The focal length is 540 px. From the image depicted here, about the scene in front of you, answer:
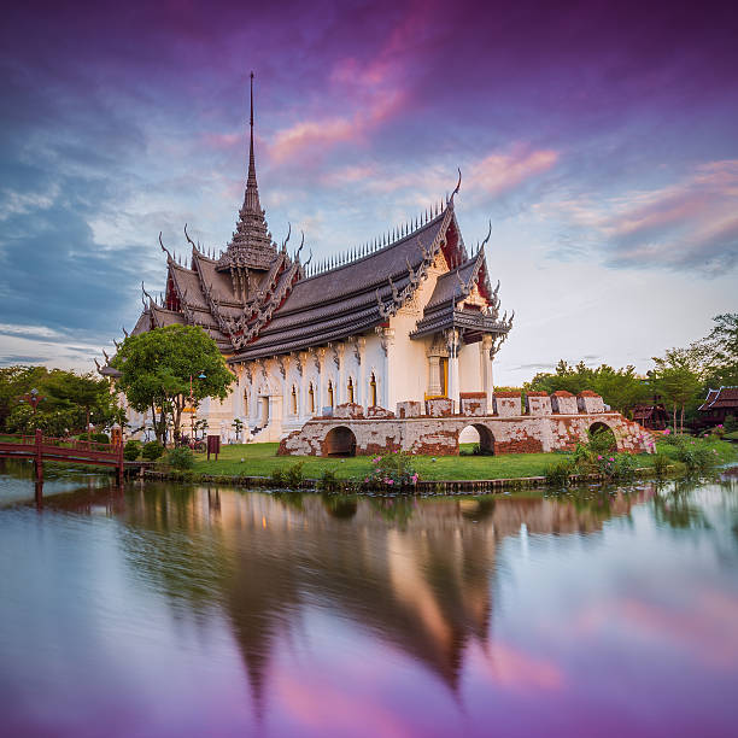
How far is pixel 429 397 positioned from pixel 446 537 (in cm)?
1498

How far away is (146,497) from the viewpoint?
1467cm

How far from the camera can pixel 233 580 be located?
6.82 meters

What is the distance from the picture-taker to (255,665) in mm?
4395

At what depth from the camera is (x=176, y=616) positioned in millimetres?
5574

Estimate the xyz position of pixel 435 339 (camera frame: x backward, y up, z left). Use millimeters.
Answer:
(-24453, 1345, -3046)

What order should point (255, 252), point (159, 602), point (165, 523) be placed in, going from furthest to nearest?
1. point (255, 252)
2. point (165, 523)
3. point (159, 602)

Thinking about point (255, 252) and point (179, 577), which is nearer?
point (179, 577)

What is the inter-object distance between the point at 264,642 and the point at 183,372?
17755mm

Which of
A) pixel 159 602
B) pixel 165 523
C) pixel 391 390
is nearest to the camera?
pixel 159 602

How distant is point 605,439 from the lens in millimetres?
15375

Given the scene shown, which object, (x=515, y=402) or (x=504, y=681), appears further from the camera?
(x=515, y=402)

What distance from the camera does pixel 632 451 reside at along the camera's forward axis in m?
18.3

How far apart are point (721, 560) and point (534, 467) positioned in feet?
23.9

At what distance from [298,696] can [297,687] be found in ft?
0.39

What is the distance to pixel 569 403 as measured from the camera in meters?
18.8

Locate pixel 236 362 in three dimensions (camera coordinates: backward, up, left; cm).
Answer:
(-3259, 40, 801)

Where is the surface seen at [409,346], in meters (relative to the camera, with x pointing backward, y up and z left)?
(-24.25, 1.01, -1.82)

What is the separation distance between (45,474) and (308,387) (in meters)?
12.5

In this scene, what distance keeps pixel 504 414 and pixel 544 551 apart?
10295 millimetres

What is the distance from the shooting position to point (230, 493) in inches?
580

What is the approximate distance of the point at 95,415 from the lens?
128ft

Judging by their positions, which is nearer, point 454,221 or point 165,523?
point 165,523
